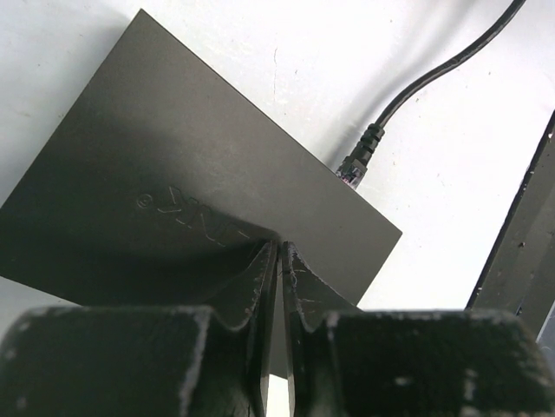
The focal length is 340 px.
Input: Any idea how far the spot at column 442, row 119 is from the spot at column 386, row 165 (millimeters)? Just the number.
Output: 52
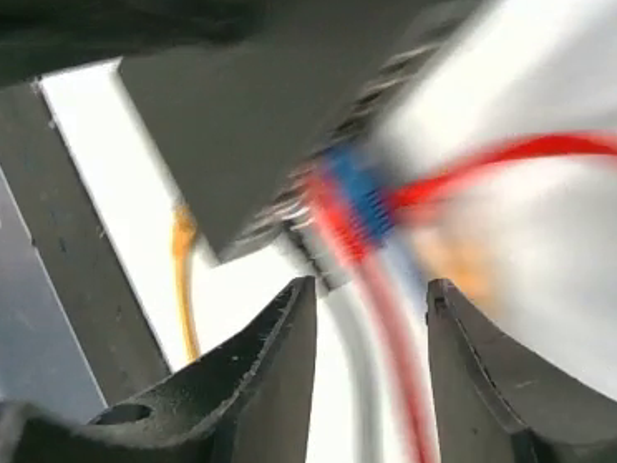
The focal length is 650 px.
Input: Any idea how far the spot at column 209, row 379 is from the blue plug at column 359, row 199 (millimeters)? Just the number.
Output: 134
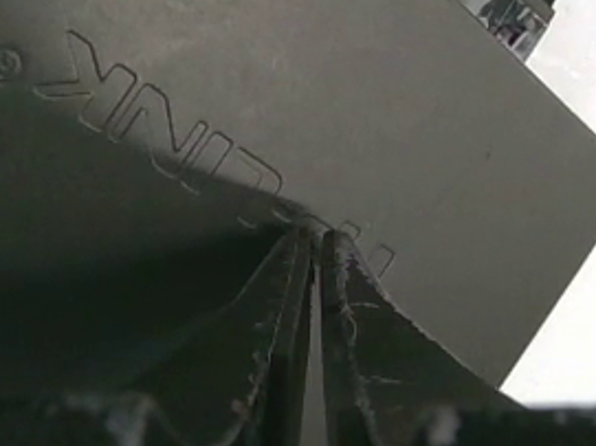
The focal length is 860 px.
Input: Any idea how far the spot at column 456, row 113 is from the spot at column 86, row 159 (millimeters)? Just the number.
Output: 69
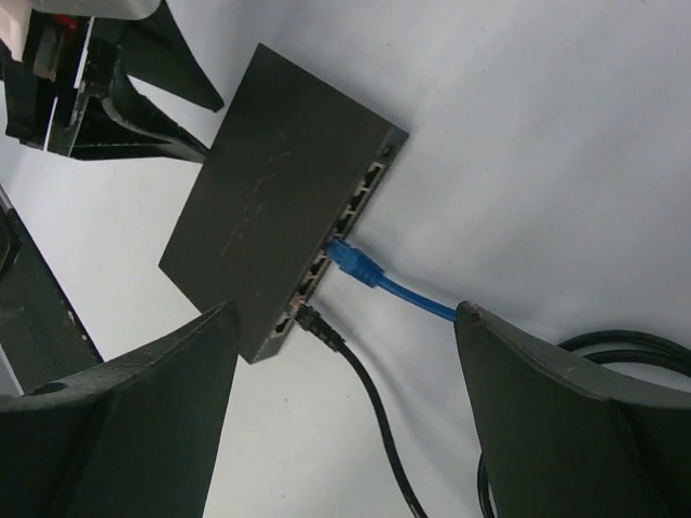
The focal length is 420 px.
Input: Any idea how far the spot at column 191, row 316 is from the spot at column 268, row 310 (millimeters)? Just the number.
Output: 98
